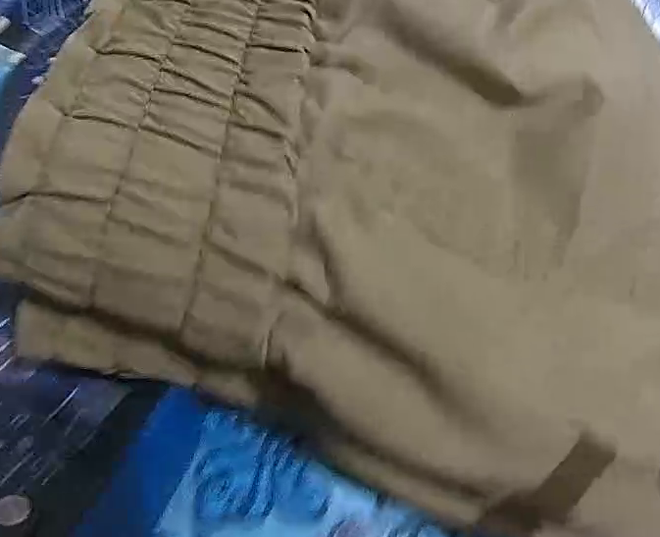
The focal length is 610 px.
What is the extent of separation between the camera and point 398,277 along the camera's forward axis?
0.377 ft

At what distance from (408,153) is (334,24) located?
3.6 cm

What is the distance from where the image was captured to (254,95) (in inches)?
4.51

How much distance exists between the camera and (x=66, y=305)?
3.91 inches

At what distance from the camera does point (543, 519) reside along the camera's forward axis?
122mm

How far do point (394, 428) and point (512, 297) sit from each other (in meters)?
0.04

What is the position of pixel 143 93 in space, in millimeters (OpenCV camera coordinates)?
(-36, -32, 107)

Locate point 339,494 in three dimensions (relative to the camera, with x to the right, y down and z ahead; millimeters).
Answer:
(1, 46, 116)

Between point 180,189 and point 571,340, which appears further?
point 571,340

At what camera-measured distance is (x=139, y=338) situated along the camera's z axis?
0.339 ft

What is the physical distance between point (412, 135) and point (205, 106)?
45 mm

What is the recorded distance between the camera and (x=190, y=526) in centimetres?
10.3

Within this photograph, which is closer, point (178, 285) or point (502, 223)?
point (178, 285)

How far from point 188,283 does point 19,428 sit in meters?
0.05

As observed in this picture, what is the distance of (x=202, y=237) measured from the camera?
0.333 ft

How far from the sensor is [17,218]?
0.09 meters

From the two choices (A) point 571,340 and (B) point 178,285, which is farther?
(A) point 571,340

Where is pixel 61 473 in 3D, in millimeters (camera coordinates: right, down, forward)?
(-50, 38, 98)

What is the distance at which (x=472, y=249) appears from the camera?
0.417ft

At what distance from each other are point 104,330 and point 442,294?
66mm

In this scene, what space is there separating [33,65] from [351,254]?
13.3 centimetres
